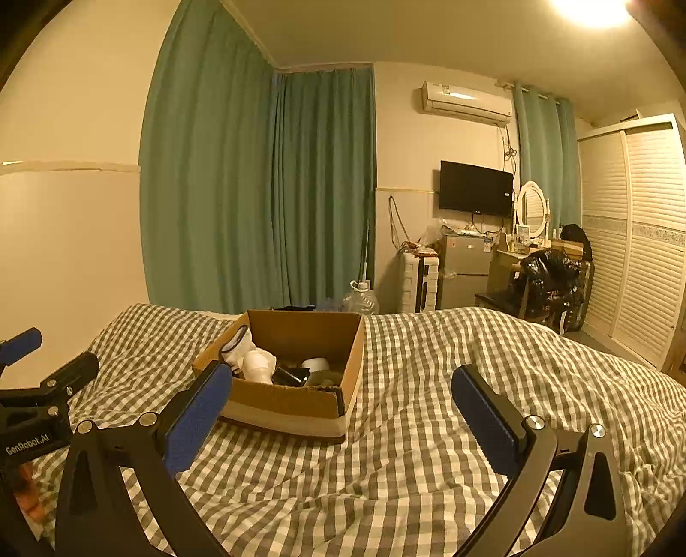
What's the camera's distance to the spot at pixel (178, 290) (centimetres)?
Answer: Looks like 110.6 cm.
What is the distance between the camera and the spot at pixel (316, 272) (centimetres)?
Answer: The depth is 244.4 cm.
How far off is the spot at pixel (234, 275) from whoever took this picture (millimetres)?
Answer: It's about 1692 mm away.
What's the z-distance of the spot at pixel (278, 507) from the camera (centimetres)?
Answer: Maybe 20.0 cm.
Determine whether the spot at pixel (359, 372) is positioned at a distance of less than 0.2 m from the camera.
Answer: no
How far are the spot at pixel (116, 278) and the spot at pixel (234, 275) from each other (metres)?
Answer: About 1.033 m, straight-line.
